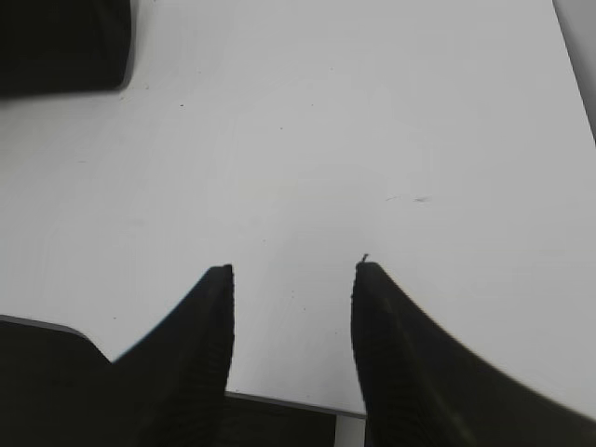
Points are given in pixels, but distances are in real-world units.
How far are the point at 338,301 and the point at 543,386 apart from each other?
0.459 feet

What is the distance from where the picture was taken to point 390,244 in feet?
1.121

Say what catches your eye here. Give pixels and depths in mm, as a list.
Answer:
- bare white table (326,140): 389 mm

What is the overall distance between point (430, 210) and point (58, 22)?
317 mm

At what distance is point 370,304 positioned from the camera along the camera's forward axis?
10.0 cm

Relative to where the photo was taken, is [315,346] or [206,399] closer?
[206,399]

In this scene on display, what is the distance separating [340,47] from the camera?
449mm

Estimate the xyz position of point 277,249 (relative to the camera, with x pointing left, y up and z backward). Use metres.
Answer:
(0.017, -0.031, -0.334)

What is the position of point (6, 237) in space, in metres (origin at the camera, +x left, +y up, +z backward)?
(0.208, -0.022, -0.326)

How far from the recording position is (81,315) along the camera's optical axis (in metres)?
0.302

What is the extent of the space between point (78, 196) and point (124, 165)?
0.041 m

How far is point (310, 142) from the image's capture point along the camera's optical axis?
38.7 cm

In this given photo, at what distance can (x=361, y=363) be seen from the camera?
11.0 centimetres

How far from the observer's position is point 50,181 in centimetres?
35.2

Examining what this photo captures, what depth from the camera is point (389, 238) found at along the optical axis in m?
0.344

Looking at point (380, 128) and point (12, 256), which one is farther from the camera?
point (380, 128)

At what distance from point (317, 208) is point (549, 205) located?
0.186 meters

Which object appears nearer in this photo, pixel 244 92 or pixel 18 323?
pixel 18 323
